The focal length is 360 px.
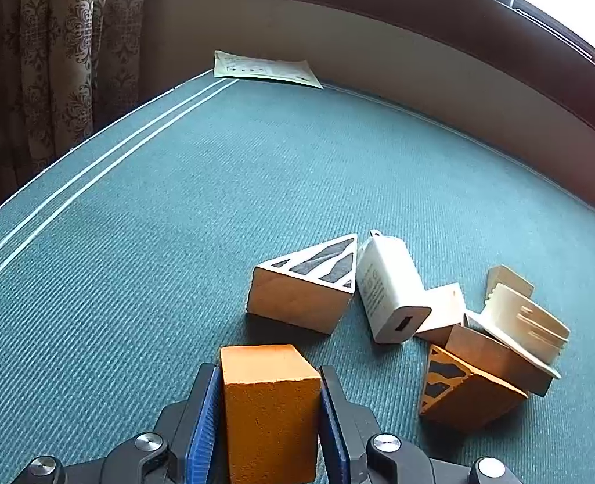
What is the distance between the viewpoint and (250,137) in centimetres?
29.3

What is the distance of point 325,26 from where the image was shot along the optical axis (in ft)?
1.633

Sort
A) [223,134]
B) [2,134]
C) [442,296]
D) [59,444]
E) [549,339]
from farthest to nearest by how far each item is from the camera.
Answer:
[2,134] > [223,134] > [442,296] > [549,339] > [59,444]

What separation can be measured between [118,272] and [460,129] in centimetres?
52.6

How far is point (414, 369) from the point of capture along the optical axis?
0.504 ft

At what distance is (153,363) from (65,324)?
0.045 m

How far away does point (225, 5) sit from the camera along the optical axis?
0.502 metres

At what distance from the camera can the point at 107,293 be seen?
0.474 feet

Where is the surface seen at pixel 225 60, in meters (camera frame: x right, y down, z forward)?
(-0.098, -0.267, 0.463)

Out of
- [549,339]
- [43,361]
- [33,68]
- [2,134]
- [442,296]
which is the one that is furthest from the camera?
[2,134]

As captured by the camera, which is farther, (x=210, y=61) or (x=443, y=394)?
(x=210, y=61)

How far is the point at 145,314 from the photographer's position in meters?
0.142

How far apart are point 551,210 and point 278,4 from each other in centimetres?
50.1

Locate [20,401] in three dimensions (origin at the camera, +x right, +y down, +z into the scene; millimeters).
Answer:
(-104, 58, 94)

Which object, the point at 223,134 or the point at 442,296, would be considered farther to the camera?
the point at 223,134

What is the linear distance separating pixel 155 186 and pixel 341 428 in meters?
0.187

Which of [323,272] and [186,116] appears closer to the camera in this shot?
[323,272]

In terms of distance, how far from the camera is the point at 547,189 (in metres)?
0.435

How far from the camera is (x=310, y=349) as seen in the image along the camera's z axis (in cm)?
15.0

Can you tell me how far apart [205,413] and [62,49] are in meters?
0.626

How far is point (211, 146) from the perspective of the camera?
268 millimetres

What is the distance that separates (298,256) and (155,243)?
0.260ft

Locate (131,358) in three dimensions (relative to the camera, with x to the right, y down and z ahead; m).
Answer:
(-0.065, 0.045, 0.124)
